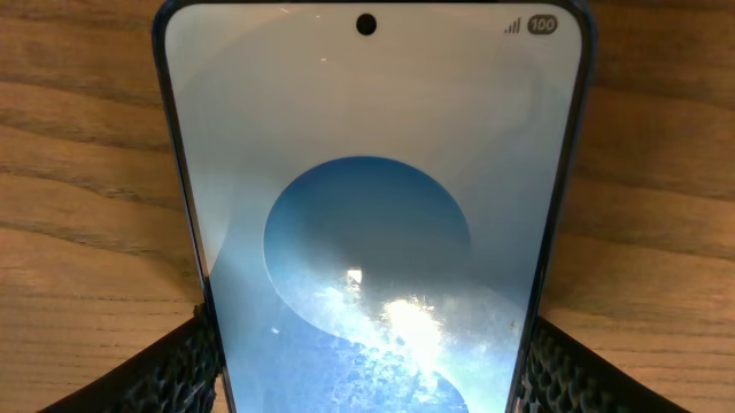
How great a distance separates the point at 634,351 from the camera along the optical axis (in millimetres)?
96

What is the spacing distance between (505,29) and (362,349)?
7.1 cm

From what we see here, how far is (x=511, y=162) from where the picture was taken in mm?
69

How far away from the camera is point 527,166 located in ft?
0.227

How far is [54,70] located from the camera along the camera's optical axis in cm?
7.4

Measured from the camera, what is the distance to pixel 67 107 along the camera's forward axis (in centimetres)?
7.6

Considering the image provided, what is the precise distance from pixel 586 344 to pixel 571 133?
0.197 feet

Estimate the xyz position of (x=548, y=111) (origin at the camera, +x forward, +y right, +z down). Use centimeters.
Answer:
(6.5, 3.1, -1.7)

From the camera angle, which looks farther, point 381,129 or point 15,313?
point 15,313

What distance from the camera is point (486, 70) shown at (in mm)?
63

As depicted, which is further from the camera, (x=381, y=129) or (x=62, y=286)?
(x=62, y=286)

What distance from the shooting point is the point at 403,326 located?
83mm

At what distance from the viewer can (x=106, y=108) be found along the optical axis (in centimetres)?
7.6

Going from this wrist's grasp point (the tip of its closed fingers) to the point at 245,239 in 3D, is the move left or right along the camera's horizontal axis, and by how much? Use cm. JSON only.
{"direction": "left", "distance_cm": 2.5}

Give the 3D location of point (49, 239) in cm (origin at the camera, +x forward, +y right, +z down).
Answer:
(8.9, -7.7, 0.8)

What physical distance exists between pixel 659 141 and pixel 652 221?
18 mm

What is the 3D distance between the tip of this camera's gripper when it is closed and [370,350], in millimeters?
10

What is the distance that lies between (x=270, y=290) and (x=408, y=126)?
0.045 meters

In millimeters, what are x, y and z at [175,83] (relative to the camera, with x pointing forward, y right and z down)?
(66, -35, -22)

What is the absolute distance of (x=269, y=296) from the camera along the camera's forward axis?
8.1 centimetres

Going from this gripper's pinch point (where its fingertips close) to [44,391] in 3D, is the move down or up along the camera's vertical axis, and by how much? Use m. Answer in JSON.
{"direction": "down", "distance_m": 0.022}

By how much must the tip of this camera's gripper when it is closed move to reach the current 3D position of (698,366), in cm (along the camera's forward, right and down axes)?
(0.2, 8.8, 0.9)

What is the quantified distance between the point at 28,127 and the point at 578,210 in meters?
0.120

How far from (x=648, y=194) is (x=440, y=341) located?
55 mm
